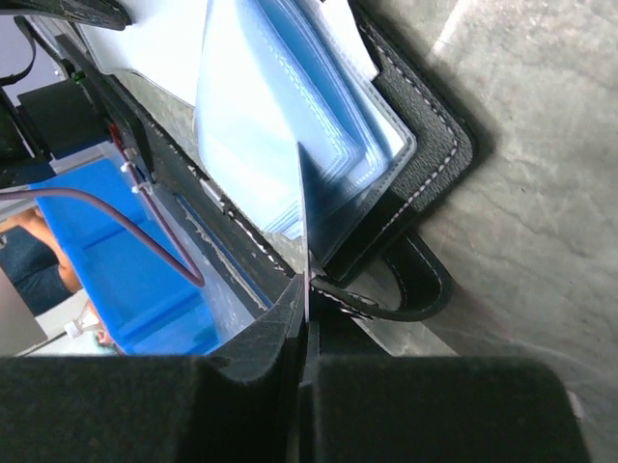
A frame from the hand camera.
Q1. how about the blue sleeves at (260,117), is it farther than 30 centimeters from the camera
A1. No

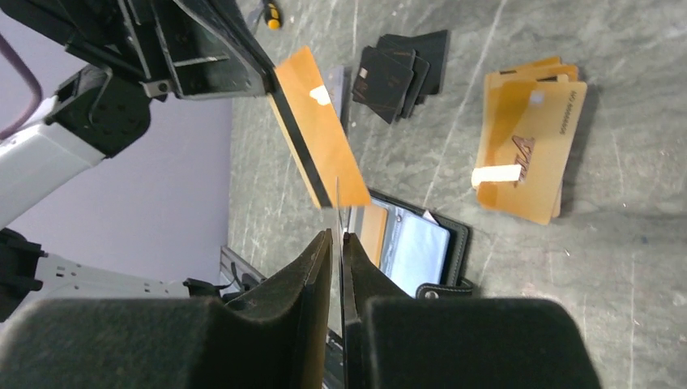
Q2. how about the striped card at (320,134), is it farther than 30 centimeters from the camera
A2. No

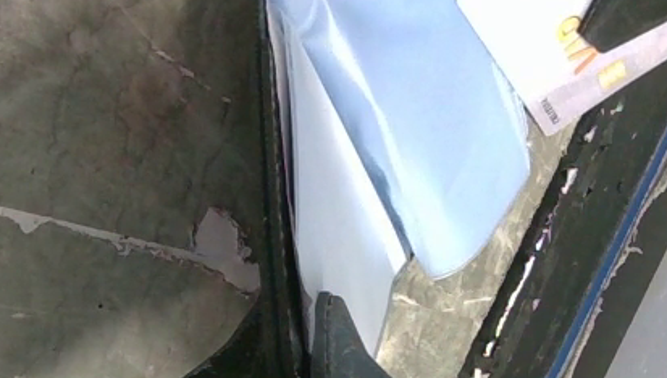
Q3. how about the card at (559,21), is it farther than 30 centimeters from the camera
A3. No

